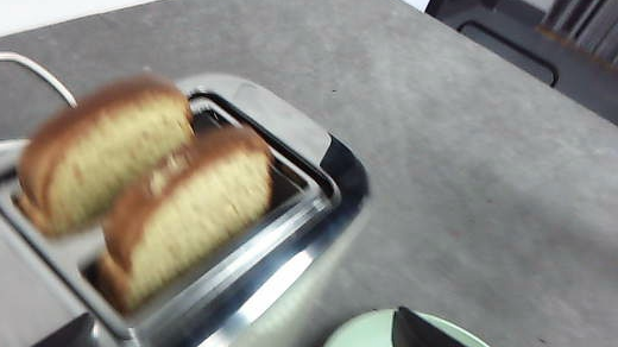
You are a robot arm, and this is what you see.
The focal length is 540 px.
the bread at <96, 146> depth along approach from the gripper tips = 153 mm.
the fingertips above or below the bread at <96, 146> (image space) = Below.
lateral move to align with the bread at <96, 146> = Left by 75 mm.
